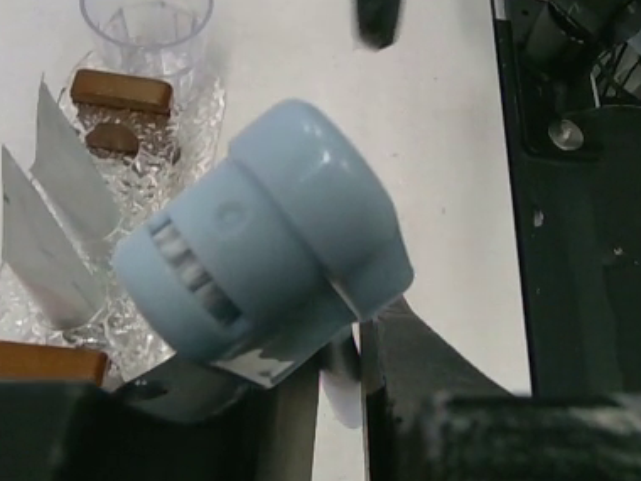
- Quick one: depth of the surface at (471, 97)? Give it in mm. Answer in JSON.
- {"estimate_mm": 543}
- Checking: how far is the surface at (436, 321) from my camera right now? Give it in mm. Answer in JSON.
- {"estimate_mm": 462}
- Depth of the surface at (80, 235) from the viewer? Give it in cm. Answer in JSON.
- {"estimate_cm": 35.5}
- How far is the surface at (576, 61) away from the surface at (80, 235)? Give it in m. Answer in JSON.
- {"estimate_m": 0.411}
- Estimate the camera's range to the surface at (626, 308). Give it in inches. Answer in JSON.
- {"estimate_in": 19.0}
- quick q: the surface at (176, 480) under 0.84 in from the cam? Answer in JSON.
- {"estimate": false}
